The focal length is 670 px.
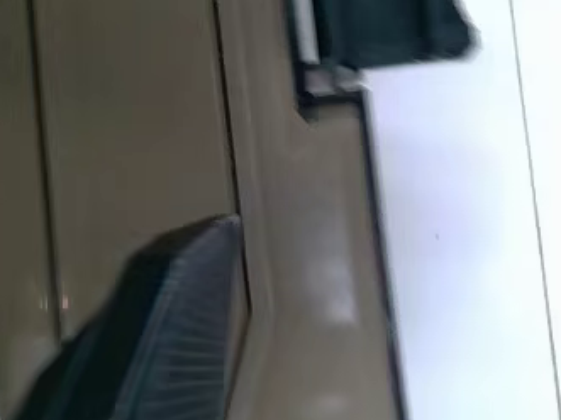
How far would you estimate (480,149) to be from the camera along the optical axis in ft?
0.84

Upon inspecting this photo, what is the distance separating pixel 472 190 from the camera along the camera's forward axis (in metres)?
0.24

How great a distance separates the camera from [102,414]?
0.06m

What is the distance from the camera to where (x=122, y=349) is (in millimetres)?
69

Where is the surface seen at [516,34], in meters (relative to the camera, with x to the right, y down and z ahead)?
(0.103, -0.077, 0.285)

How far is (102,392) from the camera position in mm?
65

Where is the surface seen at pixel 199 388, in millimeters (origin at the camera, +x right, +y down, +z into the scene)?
(-10, 21, 81)

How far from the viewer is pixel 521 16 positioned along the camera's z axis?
0.946 feet

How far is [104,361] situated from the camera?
0.07 meters

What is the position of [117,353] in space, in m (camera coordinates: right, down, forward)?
(-0.016, 0.014, 0.069)

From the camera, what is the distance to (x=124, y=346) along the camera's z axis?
6.9cm

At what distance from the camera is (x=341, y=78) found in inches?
5.18
